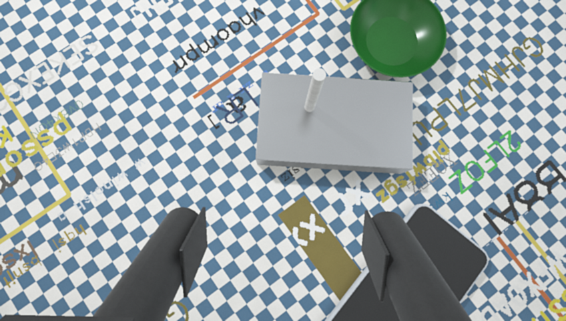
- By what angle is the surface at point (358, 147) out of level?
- roughly 0°
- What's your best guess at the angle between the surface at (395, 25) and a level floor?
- roughly 0°
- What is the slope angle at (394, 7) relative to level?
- roughly 37°
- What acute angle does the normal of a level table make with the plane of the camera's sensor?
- roughly 81°
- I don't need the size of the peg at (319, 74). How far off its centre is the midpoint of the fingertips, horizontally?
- roughly 4 inches
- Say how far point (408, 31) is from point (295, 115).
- roughly 5 inches
